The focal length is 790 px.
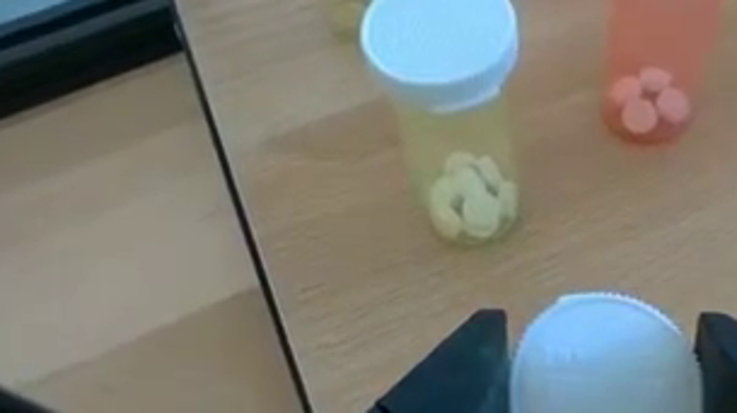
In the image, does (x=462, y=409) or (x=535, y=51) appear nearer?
(x=462, y=409)

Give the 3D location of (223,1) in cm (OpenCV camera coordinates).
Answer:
(-4.0, -5.8, 23.7)

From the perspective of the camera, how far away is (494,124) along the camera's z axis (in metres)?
0.14

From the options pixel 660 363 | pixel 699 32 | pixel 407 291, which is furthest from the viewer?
pixel 407 291

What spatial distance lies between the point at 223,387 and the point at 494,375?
150mm

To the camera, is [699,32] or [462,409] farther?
[699,32]

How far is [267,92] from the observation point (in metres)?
0.22

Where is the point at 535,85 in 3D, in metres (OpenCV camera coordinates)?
(0.044, -0.032, 0.202)

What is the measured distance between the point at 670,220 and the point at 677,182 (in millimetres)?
11

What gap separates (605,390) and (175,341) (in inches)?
6.27

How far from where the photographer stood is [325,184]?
0.20 m

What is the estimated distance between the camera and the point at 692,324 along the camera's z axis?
161mm

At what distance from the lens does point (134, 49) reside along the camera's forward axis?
0.935 feet

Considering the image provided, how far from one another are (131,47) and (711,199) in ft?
0.65

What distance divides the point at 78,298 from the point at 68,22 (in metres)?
0.10

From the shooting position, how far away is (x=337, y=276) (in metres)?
0.19

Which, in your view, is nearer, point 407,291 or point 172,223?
point 407,291

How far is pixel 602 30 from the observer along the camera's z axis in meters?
0.21

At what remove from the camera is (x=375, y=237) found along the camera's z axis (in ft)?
0.62

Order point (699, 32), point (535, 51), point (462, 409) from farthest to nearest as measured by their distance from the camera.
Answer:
point (535, 51) → point (699, 32) → point (462, 409)

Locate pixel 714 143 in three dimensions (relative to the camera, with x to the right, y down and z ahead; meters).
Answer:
(0.085, -0.016, 0.182)

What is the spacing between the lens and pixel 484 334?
0.10 m

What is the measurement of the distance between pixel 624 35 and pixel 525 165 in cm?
4.2
